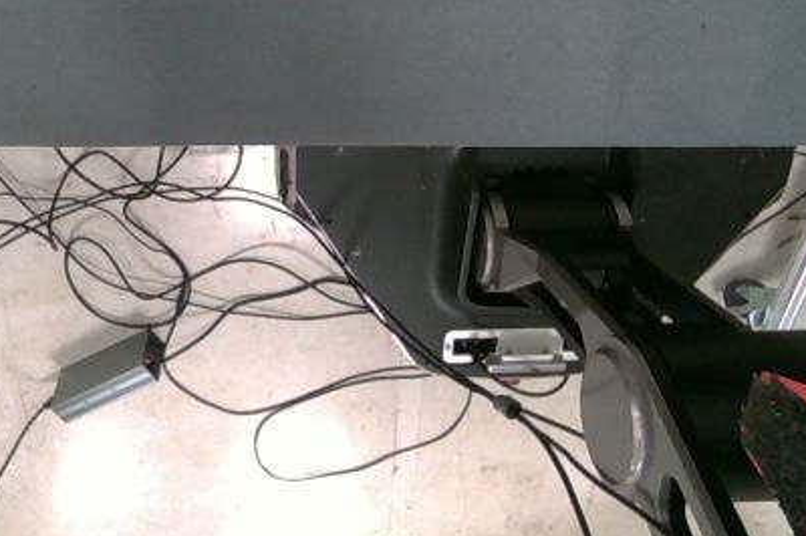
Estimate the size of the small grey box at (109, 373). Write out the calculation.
True size ≈ 23.4 cm
Opposite edges: (46, 405), (164, 346)
Apparent size = √((164 - 46)² + (405 - 346)²) = 132 px
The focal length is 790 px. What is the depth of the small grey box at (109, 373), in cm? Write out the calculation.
Distance = focal length · true size / apparent size = 790 · 23.4 / 132 = 140.0 cm
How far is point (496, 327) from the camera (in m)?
1.04
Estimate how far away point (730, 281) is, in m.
1.44
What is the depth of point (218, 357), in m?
1.50
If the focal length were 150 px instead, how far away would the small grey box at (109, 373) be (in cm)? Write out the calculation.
Distance = focal length · true size / apparent size = 150 · 23.4 / 132 = 26.6 cm
